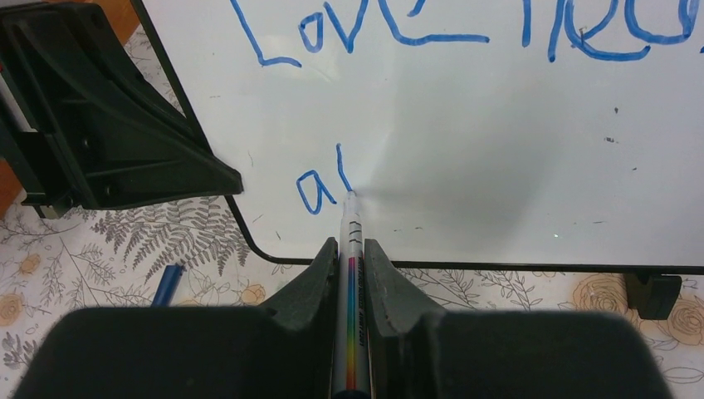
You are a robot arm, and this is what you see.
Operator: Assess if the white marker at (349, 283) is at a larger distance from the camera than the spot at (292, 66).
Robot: no
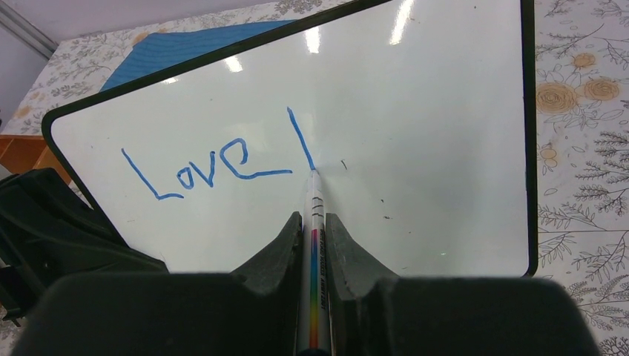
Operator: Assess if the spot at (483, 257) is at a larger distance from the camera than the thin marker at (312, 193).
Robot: yes
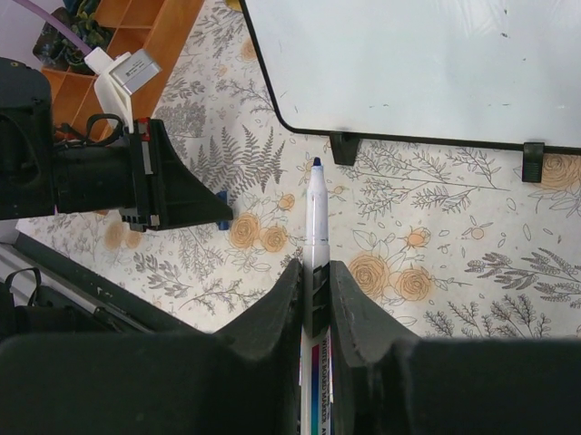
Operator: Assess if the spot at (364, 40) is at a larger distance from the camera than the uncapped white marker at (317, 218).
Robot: yes
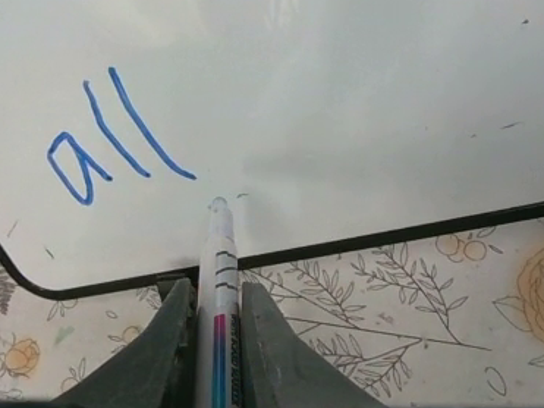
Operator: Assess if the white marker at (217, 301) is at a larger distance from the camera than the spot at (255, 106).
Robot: no
